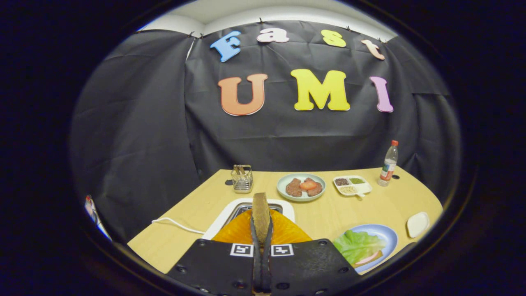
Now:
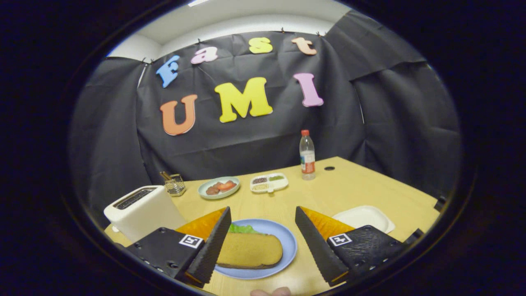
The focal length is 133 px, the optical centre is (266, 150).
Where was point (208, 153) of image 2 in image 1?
[277, 142]
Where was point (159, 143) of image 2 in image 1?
[214, 122]
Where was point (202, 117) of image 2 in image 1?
[273, 101]
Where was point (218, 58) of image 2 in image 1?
[290, 42]
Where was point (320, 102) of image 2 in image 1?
[391, 109]
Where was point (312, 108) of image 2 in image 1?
[384, 113]
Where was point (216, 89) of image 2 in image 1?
[292, 72]
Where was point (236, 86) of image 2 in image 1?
[315, 74]
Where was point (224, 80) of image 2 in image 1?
[301, 65]
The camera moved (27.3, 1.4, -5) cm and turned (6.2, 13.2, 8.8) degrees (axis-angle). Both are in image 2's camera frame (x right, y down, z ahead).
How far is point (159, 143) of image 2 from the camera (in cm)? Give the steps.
In image 1: (214, 122)
Lens distortion: too large to triangulate
Depth by eye ≈ 75.4 cm
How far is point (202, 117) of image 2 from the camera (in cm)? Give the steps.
In image 1: (273, 101)
Lens distortion: too large to triangulate
Depth by eye ≈ 80.9 cm
